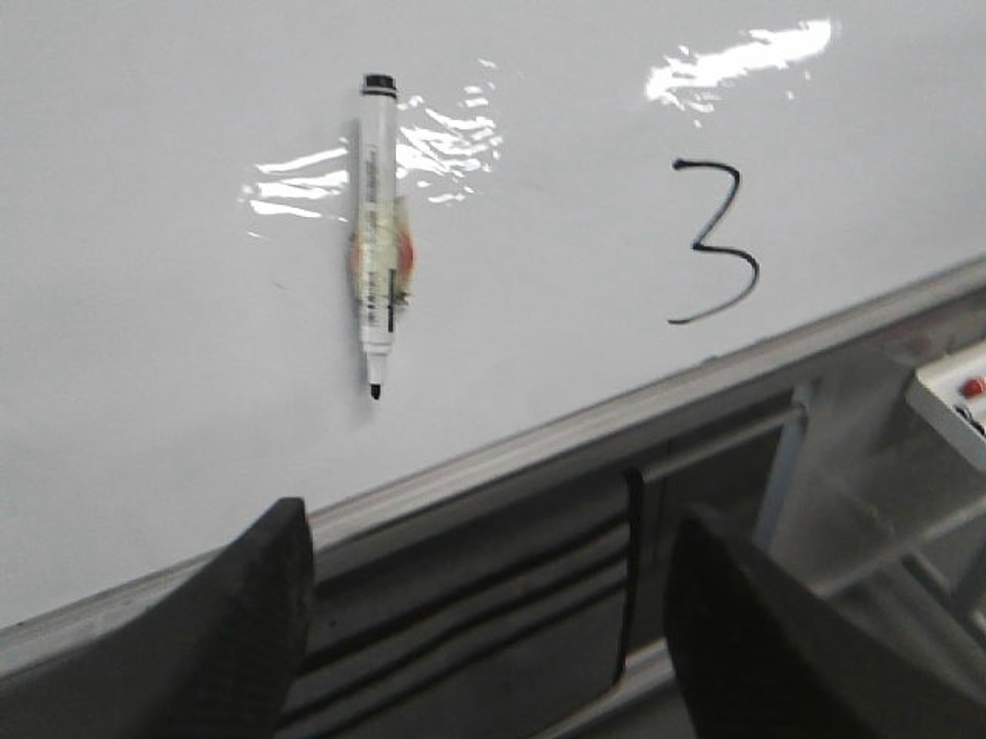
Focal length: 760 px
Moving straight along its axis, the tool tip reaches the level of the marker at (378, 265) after two hundred twenty-four millimetres.
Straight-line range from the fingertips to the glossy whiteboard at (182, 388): two hundred forty-eight millimetres.
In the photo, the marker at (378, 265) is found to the left of the gripper.
